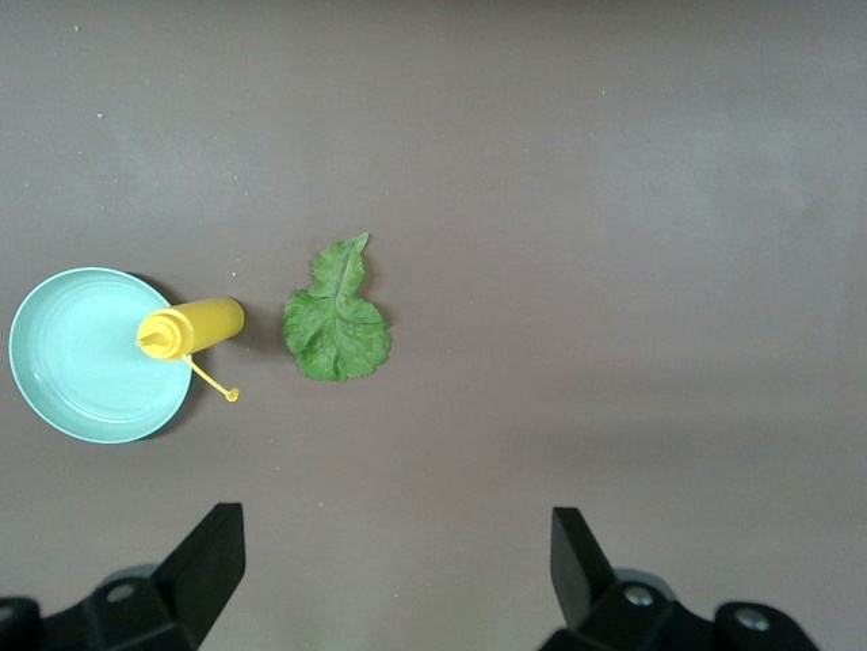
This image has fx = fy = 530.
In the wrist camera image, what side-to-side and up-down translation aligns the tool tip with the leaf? left: 10.0 centimetres, up: 0.1 centimetres
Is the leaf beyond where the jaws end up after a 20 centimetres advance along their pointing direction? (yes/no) yes
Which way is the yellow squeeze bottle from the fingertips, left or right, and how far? left: 20.8 centimetres
